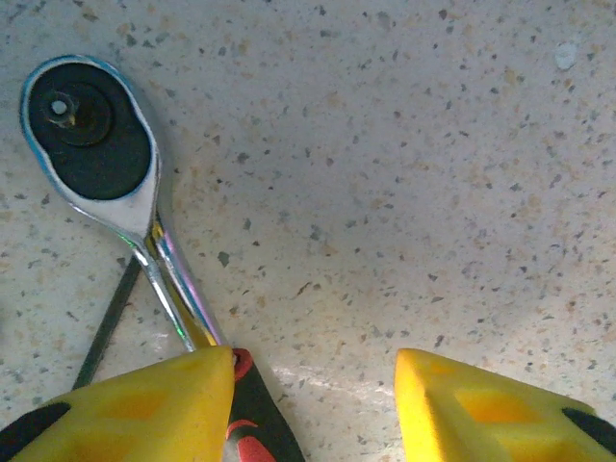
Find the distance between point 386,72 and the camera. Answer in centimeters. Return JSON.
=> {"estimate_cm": 10.4}
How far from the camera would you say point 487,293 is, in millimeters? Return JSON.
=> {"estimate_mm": 119}
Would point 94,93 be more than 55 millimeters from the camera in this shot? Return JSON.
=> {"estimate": true}
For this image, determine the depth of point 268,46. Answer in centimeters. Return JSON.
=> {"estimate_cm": 9.9}
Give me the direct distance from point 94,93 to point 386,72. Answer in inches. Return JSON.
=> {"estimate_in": 2.9}
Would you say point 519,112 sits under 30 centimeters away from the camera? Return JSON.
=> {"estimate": true}
